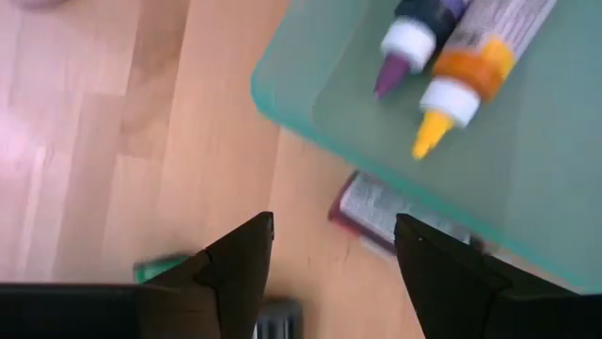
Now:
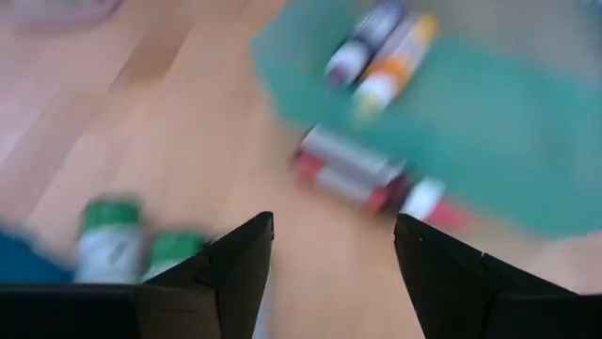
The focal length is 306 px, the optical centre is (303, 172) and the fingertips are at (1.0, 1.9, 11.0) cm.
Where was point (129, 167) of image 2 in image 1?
[166, 194]
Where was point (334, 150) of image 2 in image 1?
[376, 219]
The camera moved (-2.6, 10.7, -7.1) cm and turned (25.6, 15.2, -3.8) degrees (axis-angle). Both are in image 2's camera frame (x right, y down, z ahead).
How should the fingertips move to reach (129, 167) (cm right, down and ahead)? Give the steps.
Match in image 1: (166, 194)
Lens distortion: small
Corrected for the turn = (166, 194) rotated by (-25.6, -15.2, 3.8) degrees = (10, 352)
Shift in y = 352 - 167 = 185 px
Pixels from centre = 352 - 172 = 180 px
Depth = (focal length * move down - pixels from centre * move ahead) / shift = (306 * 10.7 - 180 * (-7.1)) / 185 = (3274.2 - (-1278)) / 185 = 4552.2 / 185 = 24.6 cm
Right of the camera: about -14.2 cm
Down from the camera: about -0.4 cm
Offset = (right, down, depth) - fingertips = (-14.2, -0.4, 24.6) - (1.0, 1.9, 11.0) = (-15.2, -2.3, 13.6) cm
Would closing now pinch that exact spot? no
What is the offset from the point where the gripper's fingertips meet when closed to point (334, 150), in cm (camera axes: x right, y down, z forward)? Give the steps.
Match in image 1: (376, 219)
Lens distortion: small
Corrected for the turn = (376, 219) rotated by (-25.6, -15.2, 3.8) degrees = (289, 381)
Shift in y = 381 - 150 = 231 px
Pixels from centre = 381 - 172 = 209 px
Depth = (focal length * move down - pixels from centre * move ahead) / shift = (306 * 10.7 - 209 * (-7.1)) / 231 = (3274.2 - (-1483.9)) / 231 = 4758.1 / 231 = 20.6 cm
Right of the camera = (x - centre x) * depth / focal length = (334 - 303) * 20.6 / 306 = 2.1 cm
Down from the camera = (y - centre y) * depth / focal length = (150 - 172) * 20.6 / 306 = -1.5 cm
Offset = (right, down, depth) - fingertips = (2.1, -1.5, 20.6) - (1.0, 1.9, 11.0) = (1.1, -3.4, 9.6) cm
Would closing now pinch that exact spot? no
